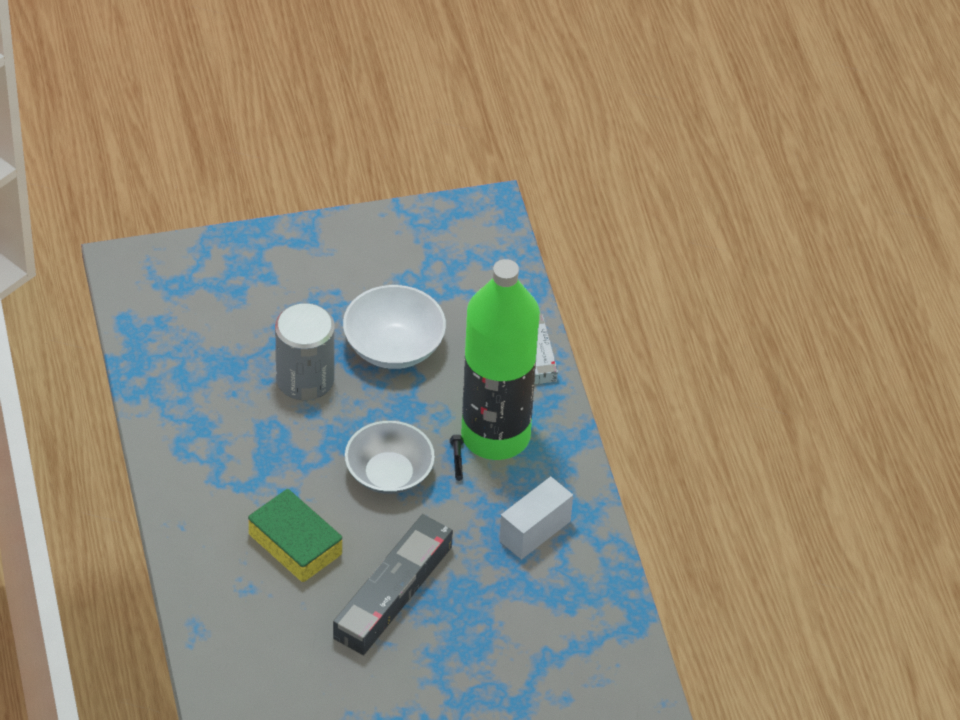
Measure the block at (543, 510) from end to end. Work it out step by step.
True size ≈ 10.1 cm
Edge pixels: (503, 543), (568, 492)
Size in pixels = √((568 - 503)² + (543 - 492)²) = 83 px
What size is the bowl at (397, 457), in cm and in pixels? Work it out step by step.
True size ≈ 10.9 cm
Edge pixels: (345, 457), (433, 457)
Size in pixels = 433 - 345 = 88 px
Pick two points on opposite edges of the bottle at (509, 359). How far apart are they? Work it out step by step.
True size ≈ 8.5 cm
Edge pixels: (465, 357), (535, 361)
Size in pixels = √((535 - 465)² + (361 - 357)²) = 70 px
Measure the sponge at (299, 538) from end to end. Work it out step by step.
True size ≈ 10.8 cm
Edge pixels: (263, 506), (327, 564)
Size in pixels = √((327 - 263)² + (564 - 506)²) = 86 px
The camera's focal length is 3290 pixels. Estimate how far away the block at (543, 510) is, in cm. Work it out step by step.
Depth = focal length × true size / size in pixels = 3290 × 10.1 / 83 = 400.3 cm
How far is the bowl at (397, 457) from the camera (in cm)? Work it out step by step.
Depth = focal length × true size / size in pixels = 3290 × 10.9 / 88 = 407.5 cm
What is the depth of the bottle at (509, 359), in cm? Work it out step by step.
Depth = focal length × true size / size in pixels = 3290 × 8.5 / 70 = 399.5 cm
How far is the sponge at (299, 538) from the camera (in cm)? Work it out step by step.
Depth = focal length × true size / size in pixels = 3290 × 10.8 / 86 = 413.2 cm
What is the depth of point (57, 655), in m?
3.44
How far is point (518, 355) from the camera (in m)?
3.97
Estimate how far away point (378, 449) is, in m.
4.12
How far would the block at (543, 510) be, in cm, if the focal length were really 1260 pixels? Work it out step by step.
Depth = focal length × true size / size in pixels = 1260 × 10.1 / 83 = 153.3 cm
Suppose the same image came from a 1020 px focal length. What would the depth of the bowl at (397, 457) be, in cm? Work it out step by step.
Depth = focal length × true size / size in pixels = 1020 × 10.9 / 88 = 126.3 cm
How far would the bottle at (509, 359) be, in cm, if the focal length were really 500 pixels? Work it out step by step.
Depth = focal length × true size / size in pixels = 500 × 8.5 / 70 = 60.7 cm
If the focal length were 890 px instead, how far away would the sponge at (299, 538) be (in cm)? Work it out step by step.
Depth = focal length × true size / size in pixels = 890 × 10.8 / 86 = 111.8 cm
